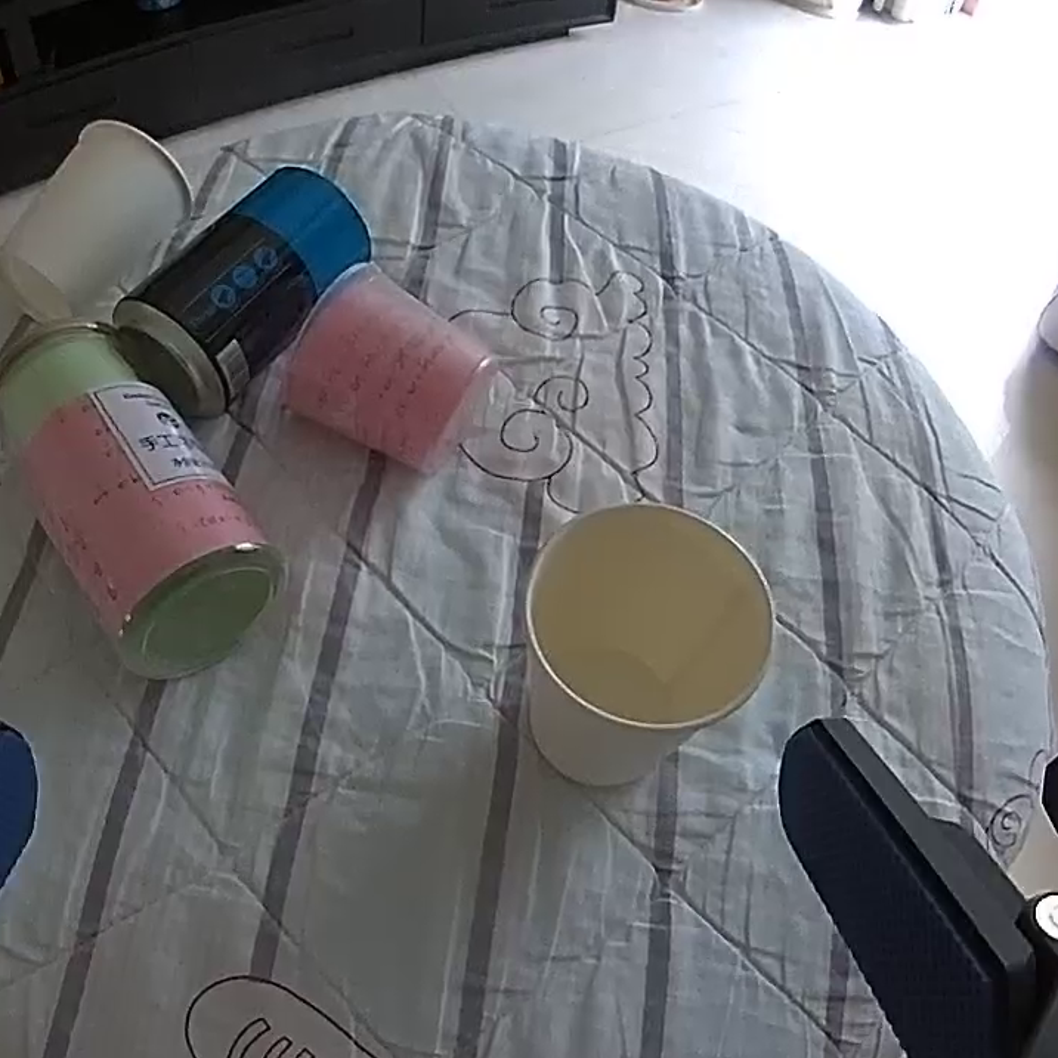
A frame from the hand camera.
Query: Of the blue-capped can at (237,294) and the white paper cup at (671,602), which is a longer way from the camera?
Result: The blue-capped can is more distant.
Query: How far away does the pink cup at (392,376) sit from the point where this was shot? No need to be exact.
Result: That's 35 centimetres.
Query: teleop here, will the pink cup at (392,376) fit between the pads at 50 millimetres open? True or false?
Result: false
